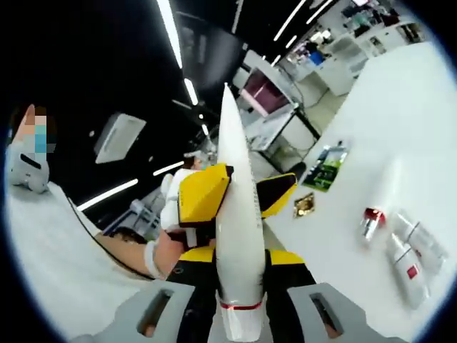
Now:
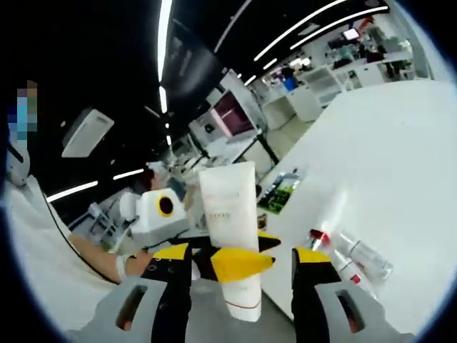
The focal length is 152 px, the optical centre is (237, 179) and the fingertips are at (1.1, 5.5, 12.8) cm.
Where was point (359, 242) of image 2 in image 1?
[418, 224]
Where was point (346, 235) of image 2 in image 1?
[404, 215]
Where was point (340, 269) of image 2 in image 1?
[397, 259]
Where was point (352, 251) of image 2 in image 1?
[411, 236]
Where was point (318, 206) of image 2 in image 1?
[371, 181]
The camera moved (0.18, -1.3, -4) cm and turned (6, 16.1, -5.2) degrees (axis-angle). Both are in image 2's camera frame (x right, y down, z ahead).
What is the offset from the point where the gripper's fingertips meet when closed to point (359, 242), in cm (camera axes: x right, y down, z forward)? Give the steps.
In image 1: (418, 224)
Lens distortion: too large to triangulate
Depth by eye ≈ 16.2 cm
Right of the camera ≈ 18.8 cm
Down from the camera ≈ 9.8 cm
Offset = (right, down, depth) - fingertips = (18.8, 9.8, 16.2) - (1.1, 5.5, 12.8) = (17.7, 4.3, 3.4) cm
Would closing now pinch that exact spot? no
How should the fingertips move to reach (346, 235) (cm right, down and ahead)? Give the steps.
In image 1: (404, 215)
Lens distortion: too large to triangulate
Depth by eye ≈ 19.4 cm
Right of the camera ≈ 18.3 cm
Down from the camera ≈ 9.5 cm
Offset = (right, down, depth) - fingertips = (18.3, 9.5, 19.4) - (1.1, 5.5, 12.8) = (17.2, 4.0, 6.6) cm
Would closing now pinch that exact spot? no
